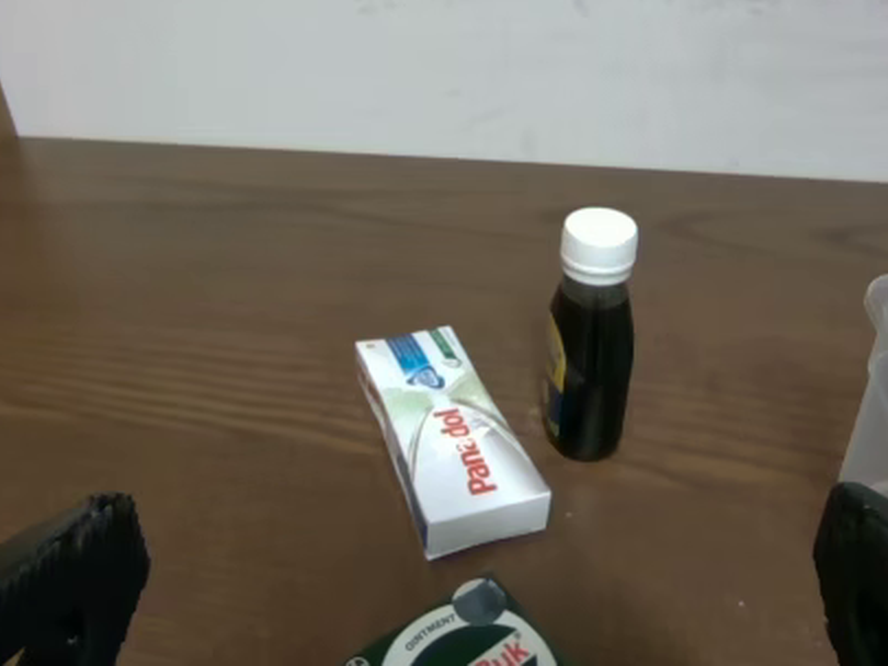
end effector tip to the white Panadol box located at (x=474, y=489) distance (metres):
0.185
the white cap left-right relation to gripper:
right
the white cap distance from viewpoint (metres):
0.277
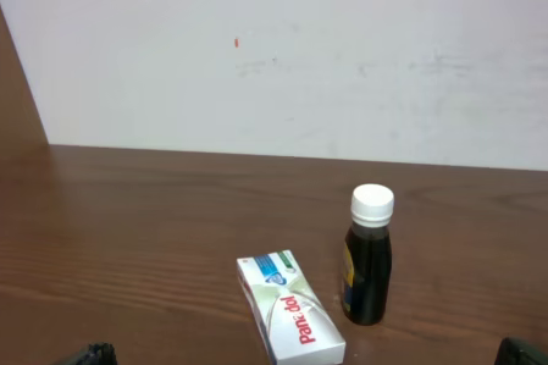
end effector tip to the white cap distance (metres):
0.195
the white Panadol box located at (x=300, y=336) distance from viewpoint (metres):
0.276
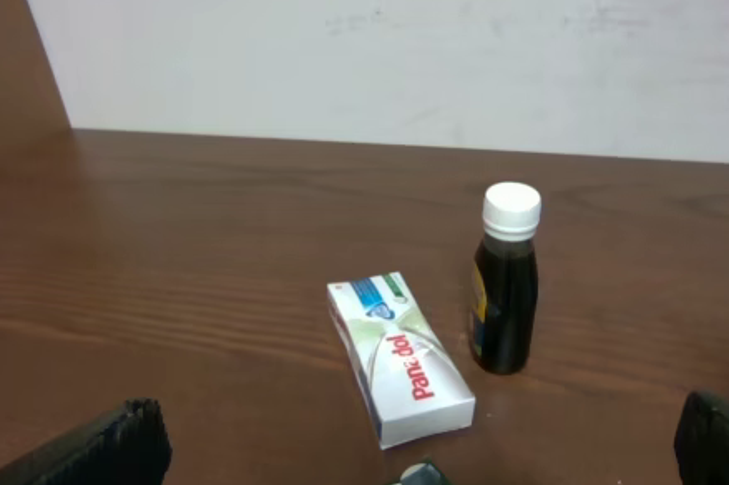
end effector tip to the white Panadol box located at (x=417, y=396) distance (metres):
0.185
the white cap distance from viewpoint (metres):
0.276
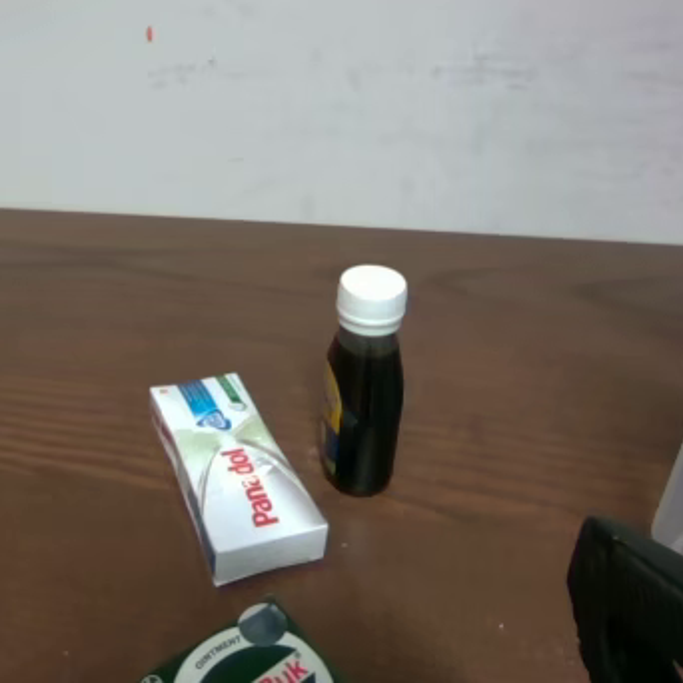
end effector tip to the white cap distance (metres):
0.195
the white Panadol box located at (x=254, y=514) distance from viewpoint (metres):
0.276
